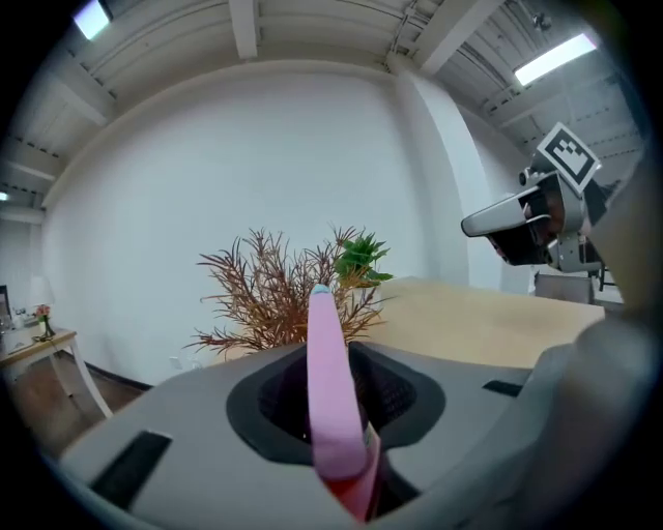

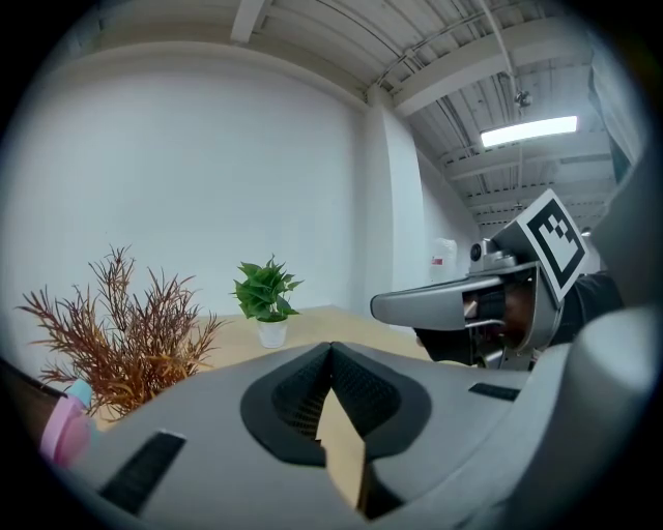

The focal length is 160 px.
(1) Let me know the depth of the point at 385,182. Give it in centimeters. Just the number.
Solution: 115.8
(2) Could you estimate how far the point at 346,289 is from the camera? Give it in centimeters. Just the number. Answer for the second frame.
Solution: 112.0
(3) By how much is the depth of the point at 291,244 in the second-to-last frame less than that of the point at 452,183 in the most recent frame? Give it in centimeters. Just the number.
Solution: 211.3
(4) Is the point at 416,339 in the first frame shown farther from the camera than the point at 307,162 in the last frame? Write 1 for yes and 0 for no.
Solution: 0
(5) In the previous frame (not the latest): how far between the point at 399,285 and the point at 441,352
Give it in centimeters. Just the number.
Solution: 58.9
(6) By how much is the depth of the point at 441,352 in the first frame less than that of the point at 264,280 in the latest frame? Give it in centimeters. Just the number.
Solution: 14.0
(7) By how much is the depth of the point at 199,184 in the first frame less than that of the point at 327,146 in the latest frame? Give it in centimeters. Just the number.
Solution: 33.6
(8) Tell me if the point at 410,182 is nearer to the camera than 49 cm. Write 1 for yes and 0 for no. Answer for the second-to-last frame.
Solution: 0
